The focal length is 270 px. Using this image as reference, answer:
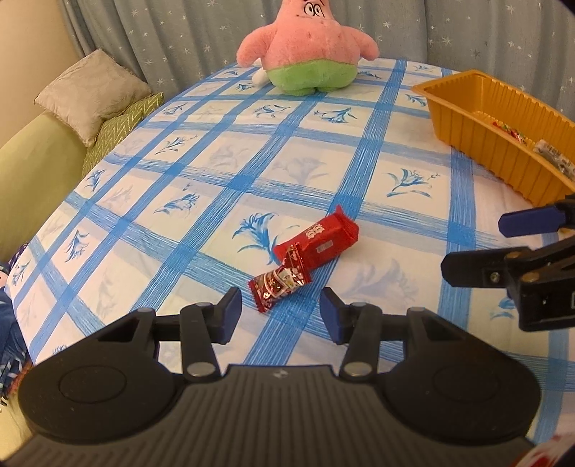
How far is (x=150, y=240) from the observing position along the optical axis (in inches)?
10.40

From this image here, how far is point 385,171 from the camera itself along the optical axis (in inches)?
10.57

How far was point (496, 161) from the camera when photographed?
0.21 meters

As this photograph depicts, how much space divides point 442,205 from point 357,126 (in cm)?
16.2

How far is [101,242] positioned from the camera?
279 mm

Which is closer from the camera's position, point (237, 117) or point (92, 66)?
point (237, 117)

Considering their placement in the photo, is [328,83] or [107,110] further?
[107,110]

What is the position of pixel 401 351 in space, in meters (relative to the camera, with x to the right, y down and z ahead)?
(0.082, 0.083, 0.152)

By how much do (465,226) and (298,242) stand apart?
0.16m

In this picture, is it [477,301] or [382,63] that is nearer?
[477,301]

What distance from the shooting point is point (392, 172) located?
26.6cm

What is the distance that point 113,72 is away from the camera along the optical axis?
0.90m

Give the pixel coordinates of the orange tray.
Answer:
(464, 119)

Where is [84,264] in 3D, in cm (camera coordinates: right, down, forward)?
(-23.6, 4.5, 26.0)

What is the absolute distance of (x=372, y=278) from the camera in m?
0.19

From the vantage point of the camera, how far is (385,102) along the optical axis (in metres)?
0.37

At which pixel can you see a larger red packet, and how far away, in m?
[318, 240], 0.192 m

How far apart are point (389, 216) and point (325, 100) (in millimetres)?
258

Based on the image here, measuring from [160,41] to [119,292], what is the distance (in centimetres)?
109.1
